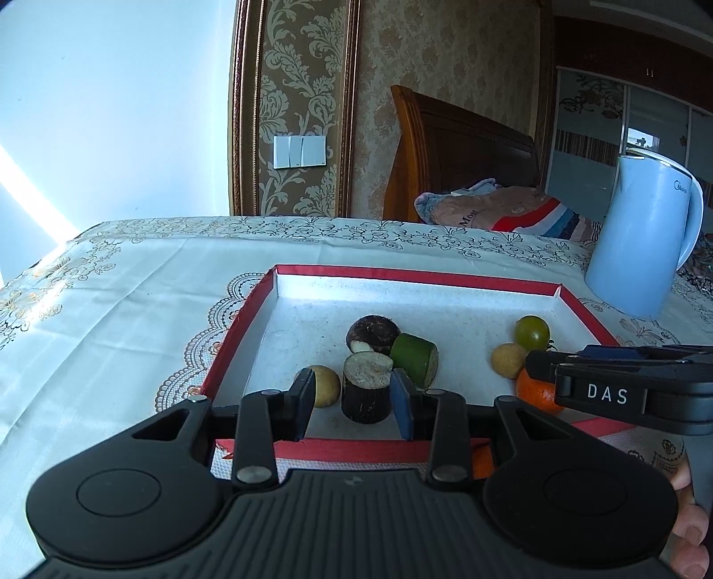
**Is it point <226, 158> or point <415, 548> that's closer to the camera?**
Point <415, 548>

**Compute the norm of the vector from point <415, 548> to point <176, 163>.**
85.0cm

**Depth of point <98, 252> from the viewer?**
40.8cm

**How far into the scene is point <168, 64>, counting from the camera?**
54.4cm

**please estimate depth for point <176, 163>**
67.7cm

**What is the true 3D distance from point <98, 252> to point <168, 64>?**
48.9cm

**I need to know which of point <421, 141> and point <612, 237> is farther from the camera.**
Point <421, 141>

